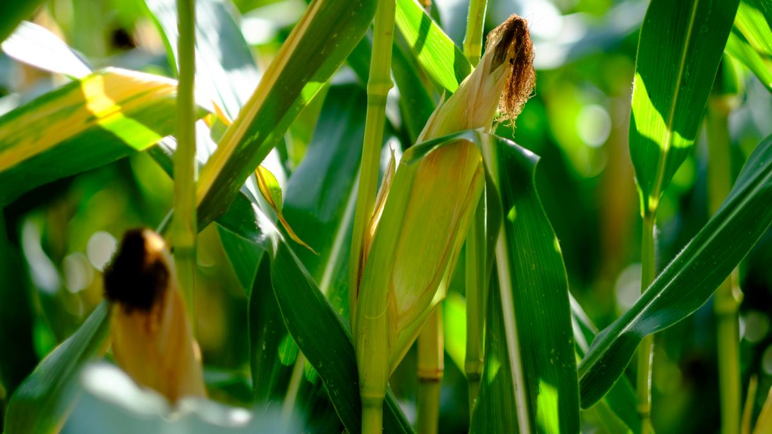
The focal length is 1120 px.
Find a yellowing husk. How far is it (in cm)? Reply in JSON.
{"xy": [432, 210], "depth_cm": 75.4}
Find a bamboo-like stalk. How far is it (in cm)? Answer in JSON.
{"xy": [648, 341], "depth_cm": 92.6}
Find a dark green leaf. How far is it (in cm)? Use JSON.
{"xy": [525, 309], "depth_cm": 74.4}
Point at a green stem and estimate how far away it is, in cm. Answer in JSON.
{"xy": [475, 300], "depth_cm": 81.9}
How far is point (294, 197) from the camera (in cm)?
102.1
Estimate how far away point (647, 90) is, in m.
0.897
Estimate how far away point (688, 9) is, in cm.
87.9
